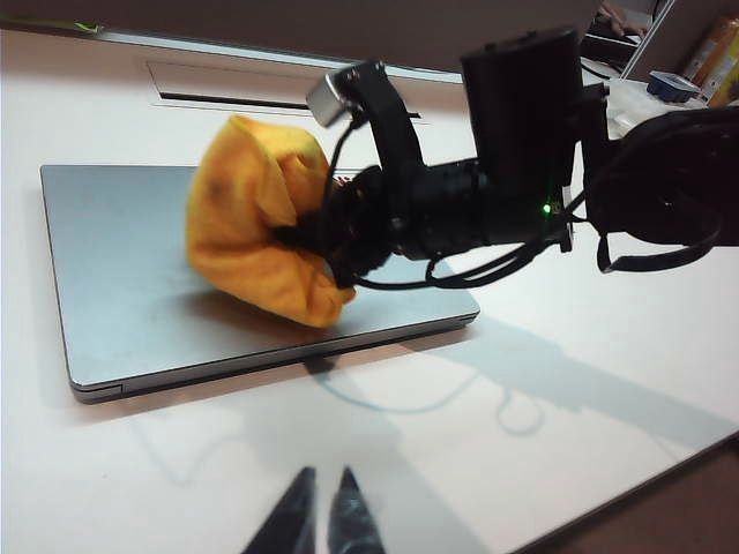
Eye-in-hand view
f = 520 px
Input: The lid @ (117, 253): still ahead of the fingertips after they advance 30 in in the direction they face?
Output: Nope.
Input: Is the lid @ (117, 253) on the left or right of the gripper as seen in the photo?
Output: Left.
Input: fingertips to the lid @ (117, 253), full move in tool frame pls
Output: 7.4 in left, 3.7 in down and 11.2 in forward.
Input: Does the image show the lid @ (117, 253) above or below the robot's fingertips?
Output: Above.
